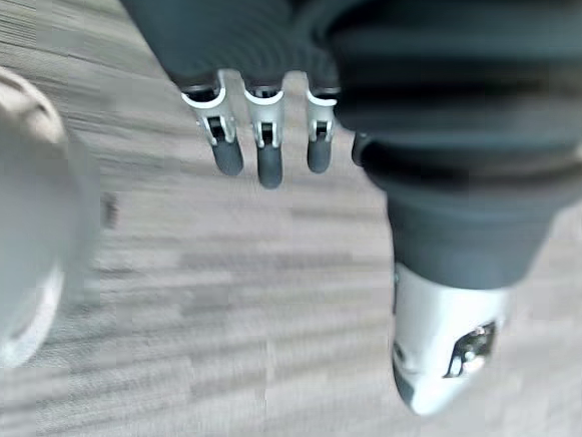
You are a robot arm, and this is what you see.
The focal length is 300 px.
Is point (284, 330) more than 1100 mm from where the picture was taken?
No.
Let me know the depth of point (329, 347).
719 mm.
If you measured straight from point (377, 268) to point (469, 340) with a ruler, what would you get?
716 mm.
What's the distance to point (123, 290) from the camera position?
525 mm.
How much distance separates the camera from point (377, 268)?
792 mm.
How far away from the viewer does point (469, 340) sit?
101 mm.
Let me know the depth of point (192, 226).
578 mm.
